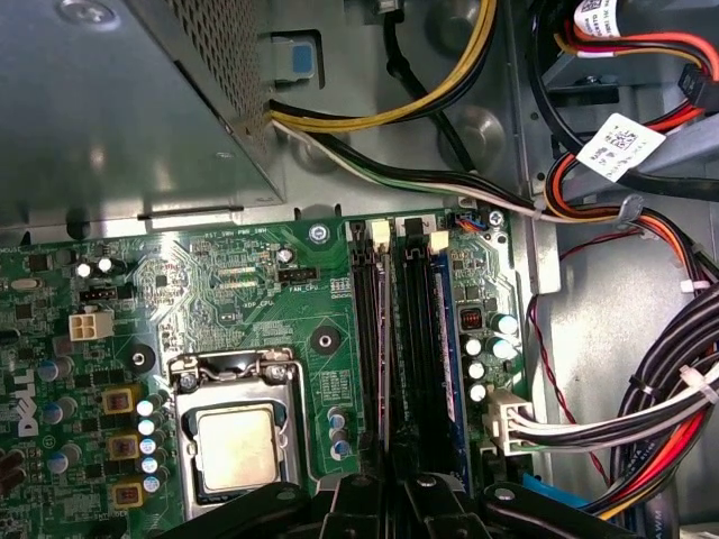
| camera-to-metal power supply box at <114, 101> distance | 7.7 cm |
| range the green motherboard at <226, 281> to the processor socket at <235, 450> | 6.7 cm |
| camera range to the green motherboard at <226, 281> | 18.0 cm |
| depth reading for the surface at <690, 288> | 14.5 cm |
